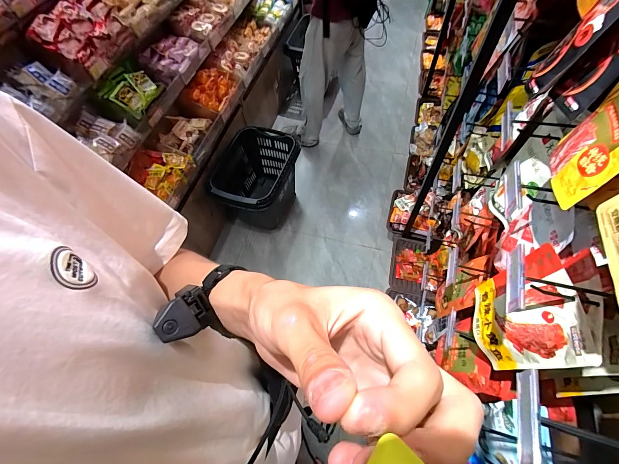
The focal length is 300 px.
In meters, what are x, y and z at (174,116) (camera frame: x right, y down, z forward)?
(-0.674, -0.577, 1.489)

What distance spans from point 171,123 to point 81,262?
4.998 ft

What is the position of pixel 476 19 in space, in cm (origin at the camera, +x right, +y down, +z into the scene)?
(79.8, -101.3, 141.7)

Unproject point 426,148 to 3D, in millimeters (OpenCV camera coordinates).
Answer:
(764, -548, 1943)

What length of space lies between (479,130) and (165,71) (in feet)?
4.502

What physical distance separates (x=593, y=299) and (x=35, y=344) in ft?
2.130

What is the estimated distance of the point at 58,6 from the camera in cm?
105.4

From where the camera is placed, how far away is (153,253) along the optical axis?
34.6cm

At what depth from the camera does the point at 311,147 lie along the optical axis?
2239mm

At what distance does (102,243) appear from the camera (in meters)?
0.256

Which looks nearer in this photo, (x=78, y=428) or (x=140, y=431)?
(x=78, y=428)

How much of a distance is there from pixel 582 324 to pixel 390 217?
1232mm

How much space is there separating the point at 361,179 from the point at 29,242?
2.069 meters

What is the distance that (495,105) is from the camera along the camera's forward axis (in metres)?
1.081

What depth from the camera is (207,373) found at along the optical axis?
321mm

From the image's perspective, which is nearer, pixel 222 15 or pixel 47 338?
pixel 47 338

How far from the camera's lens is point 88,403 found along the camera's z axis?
0.604 feet

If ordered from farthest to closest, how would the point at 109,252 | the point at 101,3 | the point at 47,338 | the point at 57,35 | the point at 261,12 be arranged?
1. the point at 261,12
2. the point at 101,3
3. the point at 57,35
4. the point at 109,252
5. the point at 47,338

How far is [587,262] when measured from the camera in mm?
505

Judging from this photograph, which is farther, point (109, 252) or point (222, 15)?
point (222, 15)

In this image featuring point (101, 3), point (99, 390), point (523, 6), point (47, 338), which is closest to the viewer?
point (47, 338)

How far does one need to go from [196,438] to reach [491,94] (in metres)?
1.317

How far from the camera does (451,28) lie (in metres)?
1.810
